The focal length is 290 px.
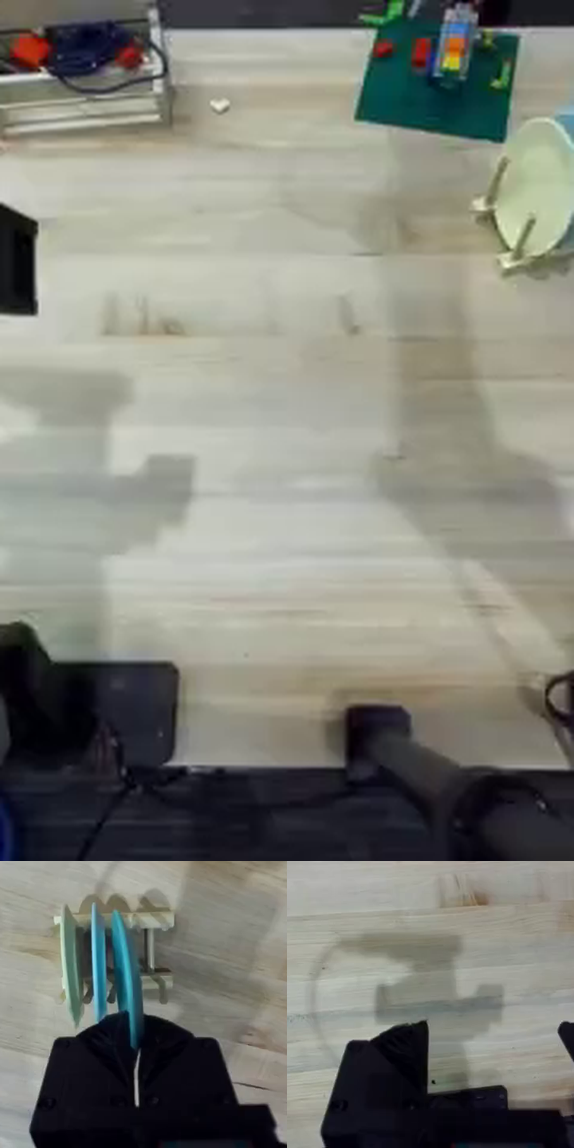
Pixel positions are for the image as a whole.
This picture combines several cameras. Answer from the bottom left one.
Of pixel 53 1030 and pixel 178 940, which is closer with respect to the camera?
pixel 178 940

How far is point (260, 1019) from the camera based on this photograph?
0.362m

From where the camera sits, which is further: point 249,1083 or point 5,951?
point 249,1083

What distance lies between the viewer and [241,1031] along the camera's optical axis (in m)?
0.368

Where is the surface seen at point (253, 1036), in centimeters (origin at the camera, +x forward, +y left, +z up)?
(37.1, -13.8, -4.0)

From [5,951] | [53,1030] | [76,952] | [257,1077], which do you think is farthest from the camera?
[257,1077]

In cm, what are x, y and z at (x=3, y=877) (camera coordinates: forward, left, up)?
(30.0, 14.8, 13.4)

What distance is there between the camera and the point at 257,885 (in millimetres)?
303

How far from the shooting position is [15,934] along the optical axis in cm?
32.4

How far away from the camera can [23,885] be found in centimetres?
30.4

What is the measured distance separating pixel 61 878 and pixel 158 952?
0.424 ft

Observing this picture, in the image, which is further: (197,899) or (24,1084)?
(24,1084)

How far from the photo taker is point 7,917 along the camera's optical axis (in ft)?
1.037

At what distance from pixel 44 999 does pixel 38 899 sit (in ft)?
0.385

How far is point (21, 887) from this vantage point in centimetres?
30.4

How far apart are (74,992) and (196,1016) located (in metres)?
0.178

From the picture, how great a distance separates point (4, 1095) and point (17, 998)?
156 mm

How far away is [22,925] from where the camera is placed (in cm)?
32.0

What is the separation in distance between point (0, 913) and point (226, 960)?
0.845ft

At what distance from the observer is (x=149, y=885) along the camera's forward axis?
0.303 m

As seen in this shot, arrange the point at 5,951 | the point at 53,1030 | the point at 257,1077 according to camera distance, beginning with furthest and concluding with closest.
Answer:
the point at 257,1077
the point at 53,1030
the point at 5,951

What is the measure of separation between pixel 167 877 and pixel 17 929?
17.4cm

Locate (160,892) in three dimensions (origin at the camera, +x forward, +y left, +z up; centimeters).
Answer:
(30.6, -1.8, 11.8)
